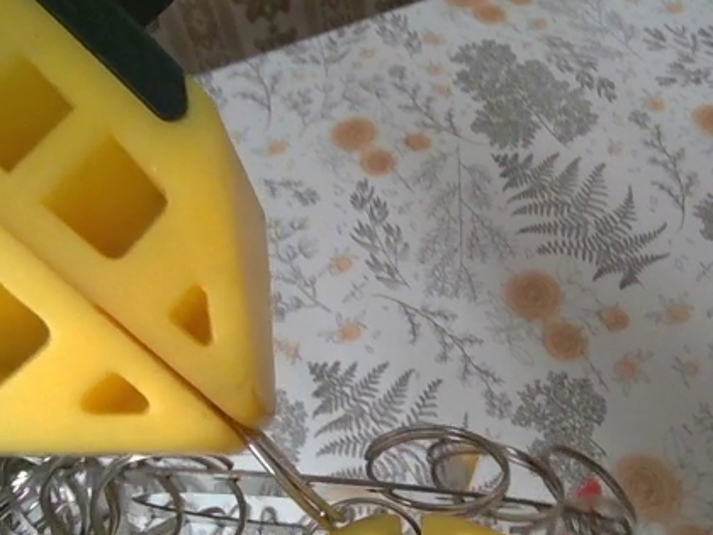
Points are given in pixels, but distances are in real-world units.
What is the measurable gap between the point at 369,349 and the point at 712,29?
17.91 inches

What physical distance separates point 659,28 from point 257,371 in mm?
658

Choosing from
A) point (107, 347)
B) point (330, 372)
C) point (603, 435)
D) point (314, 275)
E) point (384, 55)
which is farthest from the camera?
point (384, 55)

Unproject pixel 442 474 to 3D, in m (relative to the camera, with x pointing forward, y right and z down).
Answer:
(0.394, 0.052, 0.125)

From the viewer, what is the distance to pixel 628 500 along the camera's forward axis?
1.217ft

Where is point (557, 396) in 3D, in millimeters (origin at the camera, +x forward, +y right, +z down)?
(414, 129, 83)

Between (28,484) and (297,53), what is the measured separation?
438 millimetres

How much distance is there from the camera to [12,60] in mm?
72

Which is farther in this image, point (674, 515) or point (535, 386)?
point (535, 386)

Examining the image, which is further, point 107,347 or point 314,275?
point 314,275

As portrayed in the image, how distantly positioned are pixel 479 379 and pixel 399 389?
0.053m

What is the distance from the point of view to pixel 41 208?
0.072m

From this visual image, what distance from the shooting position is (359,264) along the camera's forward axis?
0.494 meters

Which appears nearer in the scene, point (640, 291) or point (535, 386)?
point (535, 386)

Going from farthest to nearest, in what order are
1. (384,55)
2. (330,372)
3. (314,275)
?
(384,55)
(314,275)
(330,372)

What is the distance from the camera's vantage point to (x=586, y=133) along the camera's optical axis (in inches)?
21.45

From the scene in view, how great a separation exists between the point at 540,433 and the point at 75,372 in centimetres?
37.1

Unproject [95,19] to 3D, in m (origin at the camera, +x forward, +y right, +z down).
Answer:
(0.074, -0.028, -0.027)

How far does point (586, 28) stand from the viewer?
0.625 metres

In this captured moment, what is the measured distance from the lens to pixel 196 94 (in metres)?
0.077

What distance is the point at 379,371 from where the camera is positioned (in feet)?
1.446

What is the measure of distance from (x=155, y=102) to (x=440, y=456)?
13.96 inches

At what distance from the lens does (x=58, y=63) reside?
7.3 centimetres
